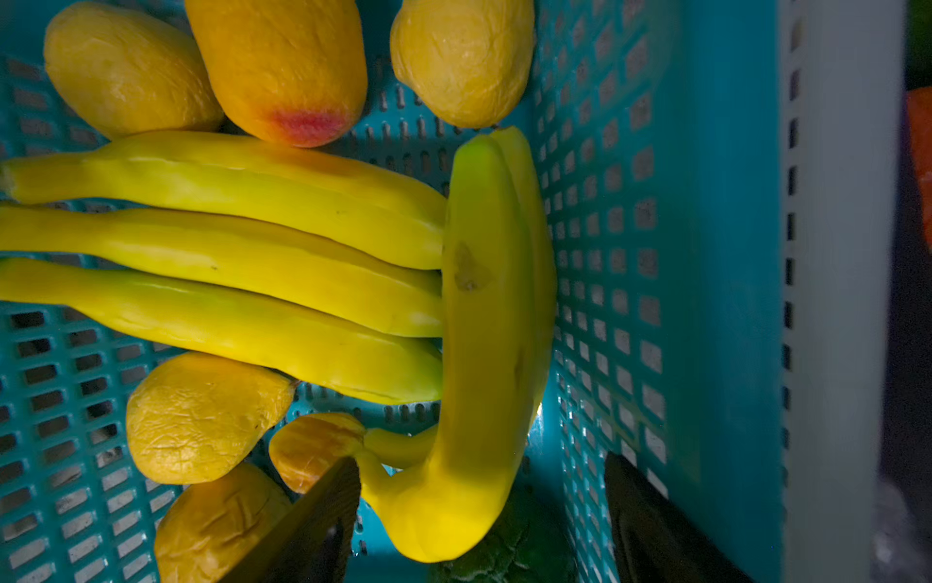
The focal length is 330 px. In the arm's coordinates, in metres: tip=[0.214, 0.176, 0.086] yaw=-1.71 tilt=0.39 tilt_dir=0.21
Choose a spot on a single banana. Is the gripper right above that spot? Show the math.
Single banana: pixel (484, 328)
Spot straight below the gripper: (475, 466)
Error right in the image ≈ 0.003 m
Error up in the image ≈ 0.040 m
Image right, in the arm's axes = (cos(yaw), sin(yaw)) = (cos(-1.71), sin(-1.71)) = (-0.139, -0.990)
Image up, in the arm's axes = (-sin(yaw), cos(yaw)) = (0.990, -0.139)
Move = error right · image right + error up · image up = 0.003 · (-0.139, -0.990) + 0.040 · (0.990, -0.139) = (0.039, -0.009) m
Goal = tip + move = (0.214, 0.176) + (0.039, -0.009) = (0.253, 0.167) m
Length of the move = √(0.039² + (-0.009)²) = 0.040 m
Lined up (within 0.02 m)? 0.040 ≥ 0.02, so no
